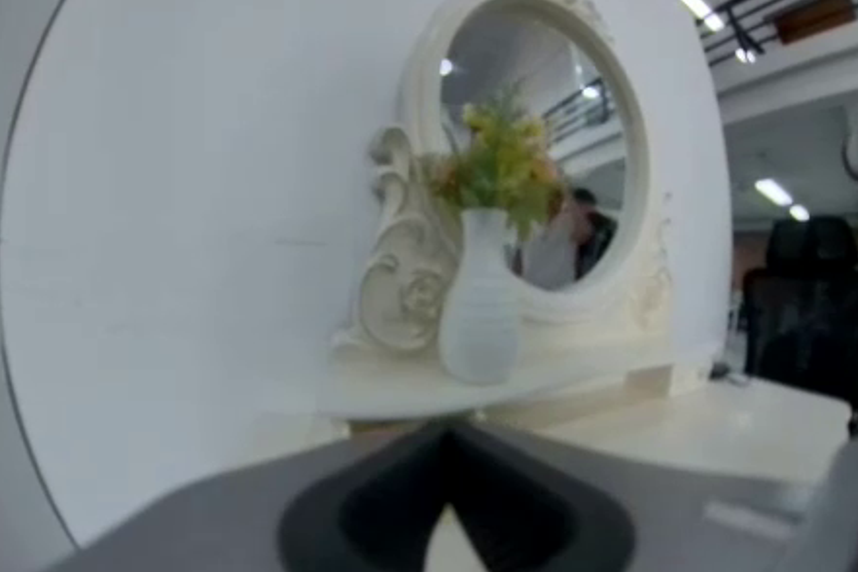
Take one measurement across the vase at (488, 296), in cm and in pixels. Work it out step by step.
Actual size ~ 7.6 cm
Opposite edges: (448, 296), (516, 296)
Apparent size = 516 - 448 = 68 px
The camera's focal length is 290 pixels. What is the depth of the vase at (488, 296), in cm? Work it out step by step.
Distance = focal length * actual size / apparent size = 290 * 7.6 / 68 = 32.4 cm
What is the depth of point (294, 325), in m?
0.38
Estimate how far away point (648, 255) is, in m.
0.53
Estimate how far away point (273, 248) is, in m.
0.37
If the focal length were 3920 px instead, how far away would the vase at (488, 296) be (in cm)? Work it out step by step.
Distance = focal length * actual size / apparent size = 3920 * 7.6 / 68 = 438.1 cm
